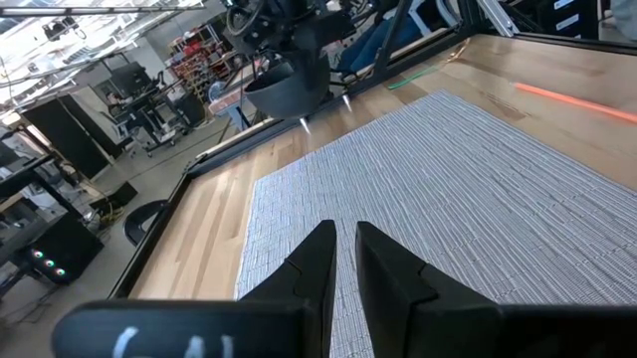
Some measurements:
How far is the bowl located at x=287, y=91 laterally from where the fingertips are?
5.9 centimetres left.
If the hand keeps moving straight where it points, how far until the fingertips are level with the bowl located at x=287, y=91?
Estimated 37.3 centimetres.
